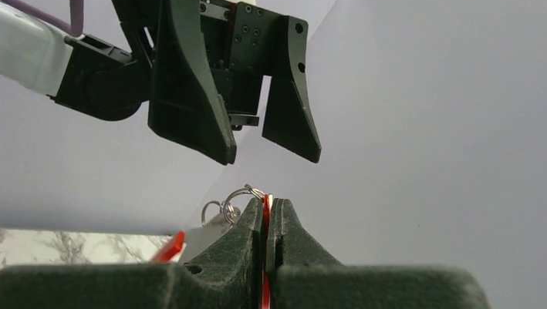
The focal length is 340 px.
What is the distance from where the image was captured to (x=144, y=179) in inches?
35.40

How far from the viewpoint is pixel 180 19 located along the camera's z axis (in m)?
0.210

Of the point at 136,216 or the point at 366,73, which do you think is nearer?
the point at 366,73

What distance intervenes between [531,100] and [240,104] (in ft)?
2.036

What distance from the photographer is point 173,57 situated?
22.3 centimetres

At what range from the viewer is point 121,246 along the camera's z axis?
85.0cm

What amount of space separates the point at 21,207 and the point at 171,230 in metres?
0.430

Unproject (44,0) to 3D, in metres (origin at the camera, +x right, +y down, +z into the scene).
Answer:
(-0.376, -0.253, 0.564)

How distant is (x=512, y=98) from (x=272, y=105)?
601 millimetres

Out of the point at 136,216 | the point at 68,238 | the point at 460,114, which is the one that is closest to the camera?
the point at 460,114

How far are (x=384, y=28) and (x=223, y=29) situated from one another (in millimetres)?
698

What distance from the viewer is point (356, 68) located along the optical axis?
2.823 feet

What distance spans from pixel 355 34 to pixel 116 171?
27.64 inches

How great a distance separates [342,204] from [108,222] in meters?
0.617

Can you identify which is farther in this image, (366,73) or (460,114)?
(366,73)

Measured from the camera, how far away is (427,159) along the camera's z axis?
71.0 centimetres

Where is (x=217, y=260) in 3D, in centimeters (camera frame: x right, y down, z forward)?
(-1.3, 2.5, 7.9)

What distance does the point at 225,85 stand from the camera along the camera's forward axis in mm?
263

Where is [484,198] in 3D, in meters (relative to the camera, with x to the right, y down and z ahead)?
(0.414, 0.086, 0.634)

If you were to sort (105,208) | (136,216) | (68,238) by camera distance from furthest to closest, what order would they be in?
(136,216) → (105,208) → (68,238)

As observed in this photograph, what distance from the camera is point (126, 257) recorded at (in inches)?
32.64

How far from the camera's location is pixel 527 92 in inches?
24.59

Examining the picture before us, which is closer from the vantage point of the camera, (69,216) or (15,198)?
(15,198)
